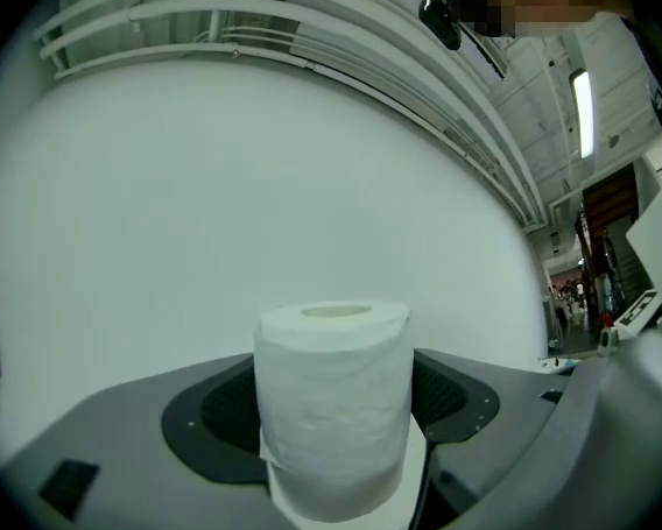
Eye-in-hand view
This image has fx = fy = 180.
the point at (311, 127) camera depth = 55.8 cm
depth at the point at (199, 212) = 32.3 cm
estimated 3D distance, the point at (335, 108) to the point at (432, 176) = 62.5 cm
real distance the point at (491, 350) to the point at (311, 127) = 126.4 cm
